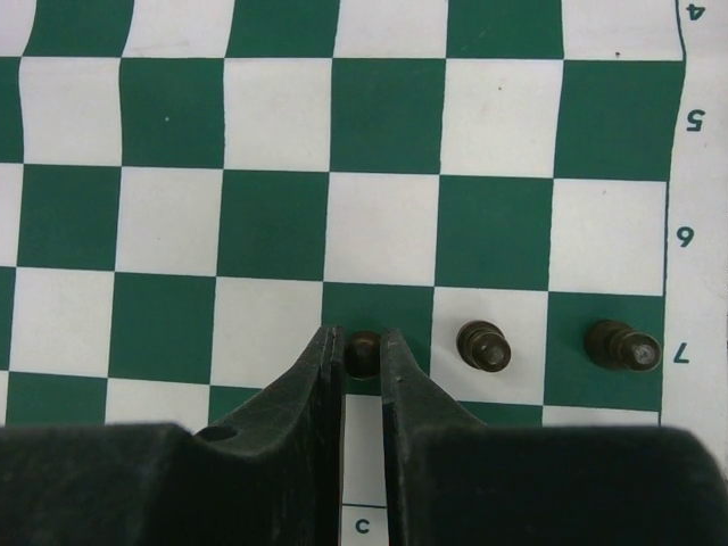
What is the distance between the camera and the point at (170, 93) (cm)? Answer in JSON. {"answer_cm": 17.4}
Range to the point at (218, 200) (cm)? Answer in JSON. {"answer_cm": 17.1}
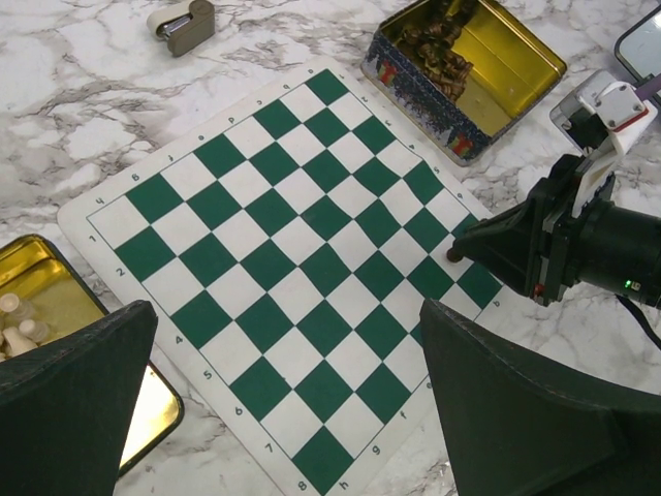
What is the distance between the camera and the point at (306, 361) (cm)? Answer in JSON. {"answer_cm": 37.2}
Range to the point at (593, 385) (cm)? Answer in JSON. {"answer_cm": 8.1}
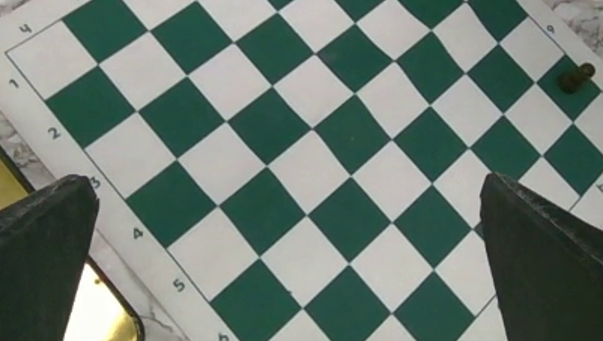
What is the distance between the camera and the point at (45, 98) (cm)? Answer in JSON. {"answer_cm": 37.2}
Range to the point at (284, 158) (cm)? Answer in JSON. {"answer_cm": 39.1}
